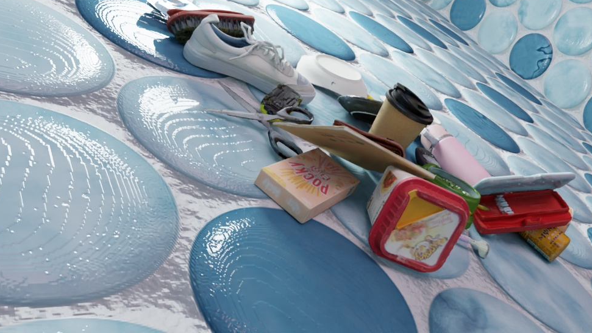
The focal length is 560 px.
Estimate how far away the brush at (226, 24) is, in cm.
97.8
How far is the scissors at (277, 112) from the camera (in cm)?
83.7
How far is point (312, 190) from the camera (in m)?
0.752
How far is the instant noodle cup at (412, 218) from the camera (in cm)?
76.8
